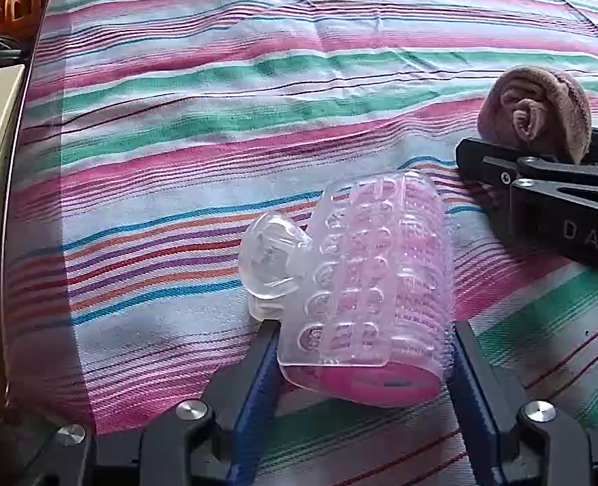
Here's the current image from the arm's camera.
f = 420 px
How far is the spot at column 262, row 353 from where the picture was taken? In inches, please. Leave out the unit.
4.1
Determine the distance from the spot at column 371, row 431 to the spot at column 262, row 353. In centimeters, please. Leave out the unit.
4.2
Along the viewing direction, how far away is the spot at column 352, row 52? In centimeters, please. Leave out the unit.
23.7
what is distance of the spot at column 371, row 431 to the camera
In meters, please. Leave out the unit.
0.114
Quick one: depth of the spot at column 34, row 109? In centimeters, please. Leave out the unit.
12.2
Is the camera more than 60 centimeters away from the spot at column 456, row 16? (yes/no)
No.
